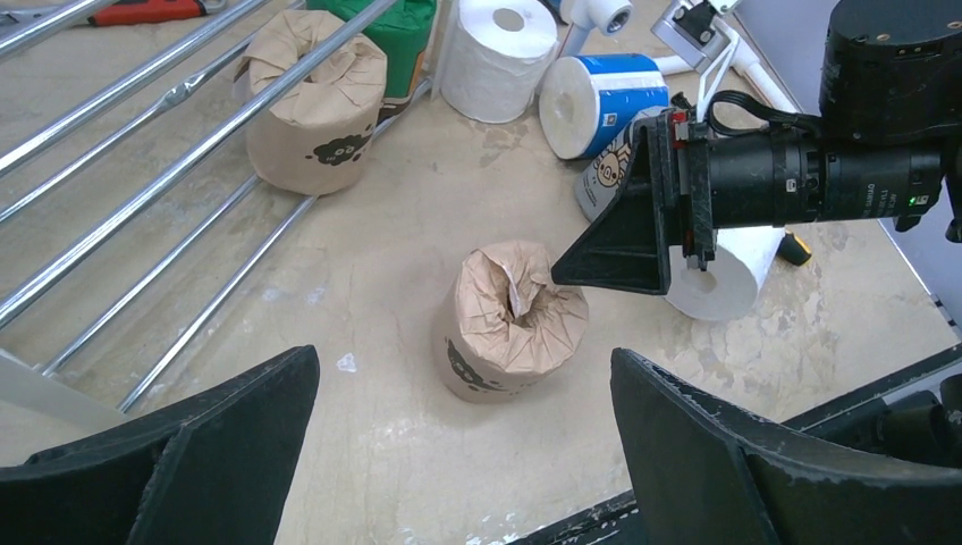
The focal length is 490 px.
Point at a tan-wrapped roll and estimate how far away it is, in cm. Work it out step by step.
Pixel: (512, 318)
Endpoints: (459, 273), (545, 376)
Span in pixels = sqrt((545 - 459)^2 + (376 - 273)^2) = 134 px
Real span: about 9.4 cm
Depth = focal length * real span / span in pixels = 490 * 9.4 / 134 = 34.4 cm
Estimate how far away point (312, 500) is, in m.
0.373
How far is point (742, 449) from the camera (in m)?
0.073
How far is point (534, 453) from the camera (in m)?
0.434
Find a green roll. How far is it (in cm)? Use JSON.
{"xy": [398, 31], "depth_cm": 41.3}
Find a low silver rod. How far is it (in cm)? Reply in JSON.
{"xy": [15, 303], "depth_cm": 21.4}
